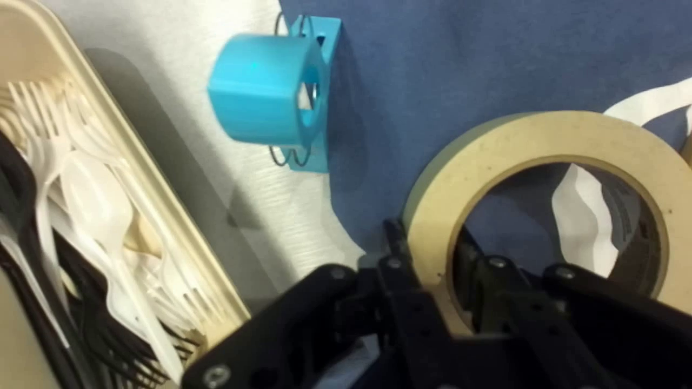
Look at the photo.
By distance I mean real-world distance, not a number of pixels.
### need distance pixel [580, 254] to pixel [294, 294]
About 16.7 centimeters

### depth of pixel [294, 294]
About 11.1 centimeters

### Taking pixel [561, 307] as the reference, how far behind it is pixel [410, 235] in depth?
About 3.6 centimeters

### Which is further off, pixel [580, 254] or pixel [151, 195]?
Pixel [580, 254]

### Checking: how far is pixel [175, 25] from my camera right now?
About 20.7 centimeters

